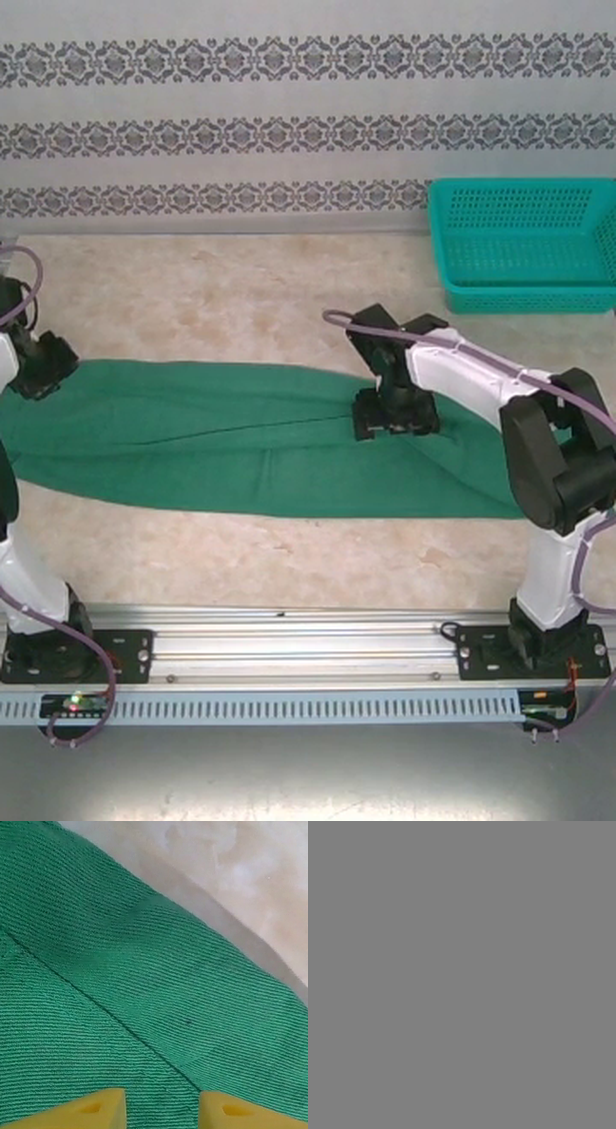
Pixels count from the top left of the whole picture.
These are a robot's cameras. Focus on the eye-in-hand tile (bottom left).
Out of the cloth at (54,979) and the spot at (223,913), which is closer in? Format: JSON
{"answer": "cloth at (54,979)"}
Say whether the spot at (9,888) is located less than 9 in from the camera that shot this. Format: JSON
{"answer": true}
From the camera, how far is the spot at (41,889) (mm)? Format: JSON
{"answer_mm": 132}
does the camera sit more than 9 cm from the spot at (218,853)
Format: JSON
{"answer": true}
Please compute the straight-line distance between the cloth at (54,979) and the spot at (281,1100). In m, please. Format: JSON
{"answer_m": 0.115}
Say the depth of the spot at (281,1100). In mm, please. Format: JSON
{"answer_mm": 170}
